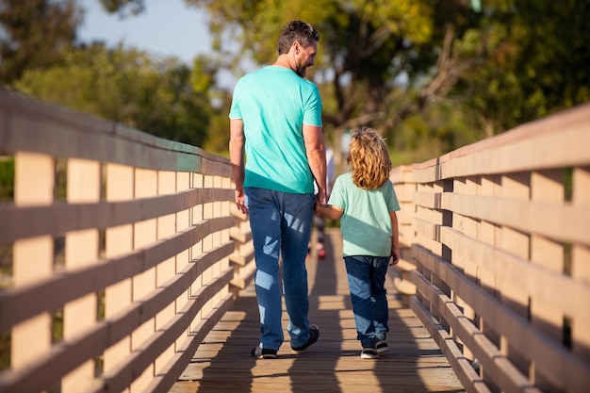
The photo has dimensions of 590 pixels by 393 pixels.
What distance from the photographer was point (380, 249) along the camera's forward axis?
1105 centimetres

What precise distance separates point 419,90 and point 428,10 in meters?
10.8

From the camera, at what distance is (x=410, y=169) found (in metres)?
16.8

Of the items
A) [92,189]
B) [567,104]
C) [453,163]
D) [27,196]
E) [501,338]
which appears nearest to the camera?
[27,196]

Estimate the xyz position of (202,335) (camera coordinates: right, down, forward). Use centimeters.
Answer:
(-59, 88, 1121)

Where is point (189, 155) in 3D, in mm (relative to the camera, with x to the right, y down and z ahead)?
(-622, -240, 10425)

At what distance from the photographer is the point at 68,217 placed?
18.9 ft

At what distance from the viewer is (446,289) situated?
11.5 metres

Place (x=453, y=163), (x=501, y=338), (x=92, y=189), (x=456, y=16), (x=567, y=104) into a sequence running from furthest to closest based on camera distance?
(x=567, y=104), (x=456, y=16), (x=453, y=163), (x=501, y=338), (x=92, y=189)

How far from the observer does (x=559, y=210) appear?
5.48 m

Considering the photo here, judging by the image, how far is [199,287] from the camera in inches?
459

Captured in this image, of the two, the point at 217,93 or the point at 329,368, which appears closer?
the point at 329,368

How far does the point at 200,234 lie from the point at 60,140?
18.7 ft

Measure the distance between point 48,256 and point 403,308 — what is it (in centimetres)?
1056

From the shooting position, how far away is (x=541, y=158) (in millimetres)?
6012

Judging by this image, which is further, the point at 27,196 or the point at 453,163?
the point at 453,163

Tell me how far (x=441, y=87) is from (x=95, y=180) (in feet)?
192

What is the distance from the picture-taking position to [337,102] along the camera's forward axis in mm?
64402

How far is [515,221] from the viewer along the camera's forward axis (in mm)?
6679

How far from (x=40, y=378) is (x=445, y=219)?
6580mm

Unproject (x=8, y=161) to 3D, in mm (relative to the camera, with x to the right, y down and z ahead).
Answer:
(-10349, -1262, 63691)

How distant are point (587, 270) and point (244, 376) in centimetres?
484

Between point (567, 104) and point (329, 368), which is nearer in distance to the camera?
point (329, 368)
